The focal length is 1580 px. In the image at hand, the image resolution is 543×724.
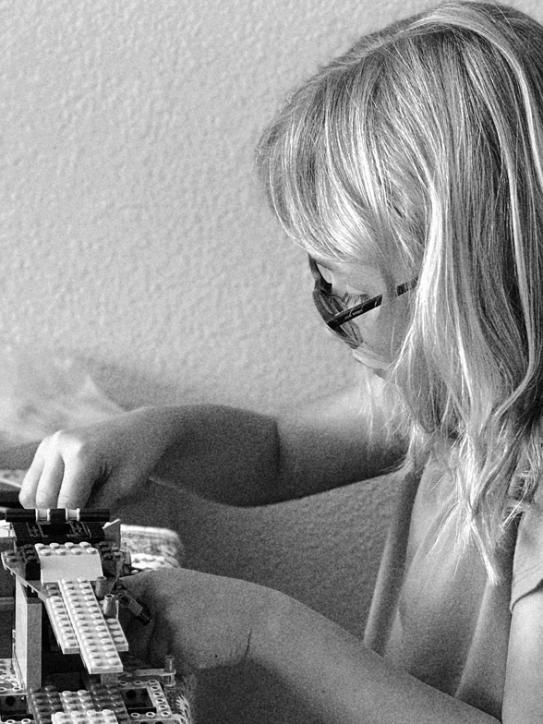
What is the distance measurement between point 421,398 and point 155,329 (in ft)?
2.03

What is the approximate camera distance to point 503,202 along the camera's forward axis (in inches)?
35.8

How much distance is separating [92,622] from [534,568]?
248 millimetres

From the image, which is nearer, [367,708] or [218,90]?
[367,708]

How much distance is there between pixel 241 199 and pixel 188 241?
65mm

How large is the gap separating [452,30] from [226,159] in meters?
0.60

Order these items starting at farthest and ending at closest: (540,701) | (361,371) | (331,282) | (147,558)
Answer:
1. (361,371)
2. (147,558)
3. (331,282)
4. (540,701)

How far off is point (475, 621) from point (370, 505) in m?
0.64

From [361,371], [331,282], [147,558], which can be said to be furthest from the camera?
[361,371]

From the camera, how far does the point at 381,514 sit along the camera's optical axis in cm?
163

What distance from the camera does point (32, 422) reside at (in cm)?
142

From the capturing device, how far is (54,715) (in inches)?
34.0

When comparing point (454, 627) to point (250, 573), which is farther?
point (250, 573)

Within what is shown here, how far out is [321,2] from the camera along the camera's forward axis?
1.49 m

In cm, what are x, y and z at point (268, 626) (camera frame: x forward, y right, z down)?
(92, 0, 16)

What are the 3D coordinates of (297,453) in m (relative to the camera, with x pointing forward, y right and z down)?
(1.29, 0.02, 0.08)

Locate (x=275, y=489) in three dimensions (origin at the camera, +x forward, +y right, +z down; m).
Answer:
(1.30, 0.00, 0.11)

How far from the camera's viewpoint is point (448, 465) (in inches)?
40.7

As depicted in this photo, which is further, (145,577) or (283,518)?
(283,518)

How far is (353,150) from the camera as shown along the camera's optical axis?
94cm

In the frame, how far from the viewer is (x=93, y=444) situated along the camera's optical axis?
112cm

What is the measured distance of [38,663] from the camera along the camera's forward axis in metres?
0.89

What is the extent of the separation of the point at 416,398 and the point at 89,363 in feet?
2.10
